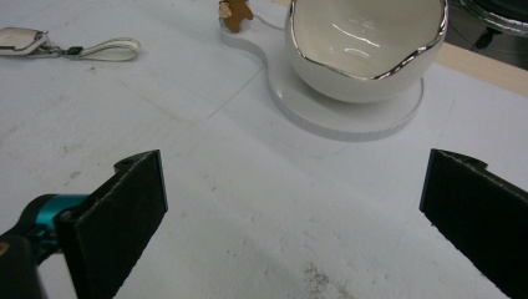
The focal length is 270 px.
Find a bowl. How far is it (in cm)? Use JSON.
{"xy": [364, 44], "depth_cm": 28.4}
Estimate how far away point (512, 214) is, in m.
0.064
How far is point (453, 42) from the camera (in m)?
1.334
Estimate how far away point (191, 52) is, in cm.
33.2
